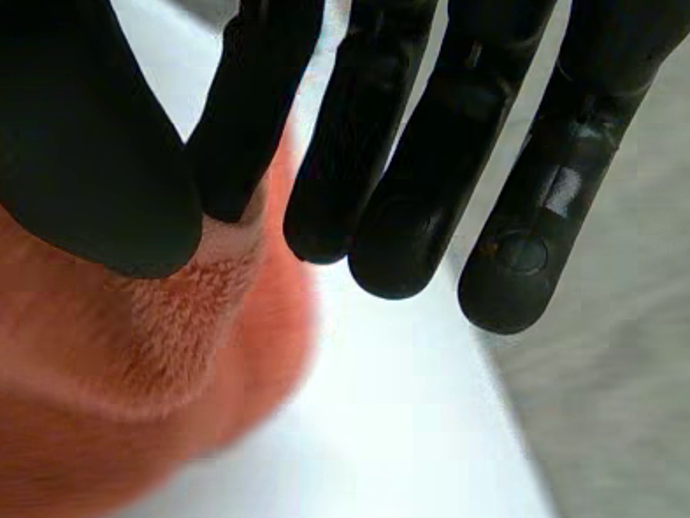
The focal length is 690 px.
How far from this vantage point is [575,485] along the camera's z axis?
54.0 centimetres

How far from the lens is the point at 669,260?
0.548 m

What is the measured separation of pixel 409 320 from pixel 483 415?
9.8 centimetres

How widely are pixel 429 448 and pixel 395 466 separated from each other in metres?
0.051

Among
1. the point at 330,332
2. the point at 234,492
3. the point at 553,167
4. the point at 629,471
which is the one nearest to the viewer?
the point at 553,167

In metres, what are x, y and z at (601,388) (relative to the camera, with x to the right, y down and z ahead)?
(0.200, 0.102, 0.549)

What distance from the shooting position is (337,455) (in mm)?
335

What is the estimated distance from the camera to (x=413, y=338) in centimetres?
49.3

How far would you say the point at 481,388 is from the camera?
55.6 cm

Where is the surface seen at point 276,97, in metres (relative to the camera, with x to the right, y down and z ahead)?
(-0.014, -0.033, 0.146)

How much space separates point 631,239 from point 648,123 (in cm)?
9.7

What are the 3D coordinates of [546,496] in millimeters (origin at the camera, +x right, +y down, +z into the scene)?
(160, 189, 547)

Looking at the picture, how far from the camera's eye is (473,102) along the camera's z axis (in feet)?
0.446

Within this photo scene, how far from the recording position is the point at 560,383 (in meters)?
0.568

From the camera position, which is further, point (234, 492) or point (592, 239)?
point (592, 239)

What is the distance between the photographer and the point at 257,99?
143 mm

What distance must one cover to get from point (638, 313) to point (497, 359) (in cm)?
11.8

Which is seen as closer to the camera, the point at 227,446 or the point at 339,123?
the point at 339,123

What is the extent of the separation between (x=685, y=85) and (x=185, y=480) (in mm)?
515

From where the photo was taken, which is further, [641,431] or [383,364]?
[641,431]

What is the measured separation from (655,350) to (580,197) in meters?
0.460

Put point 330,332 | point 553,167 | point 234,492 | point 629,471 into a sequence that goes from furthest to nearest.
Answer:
point 629,471
point 330,332
point 234,492
point 553,167

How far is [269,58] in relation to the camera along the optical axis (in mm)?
143
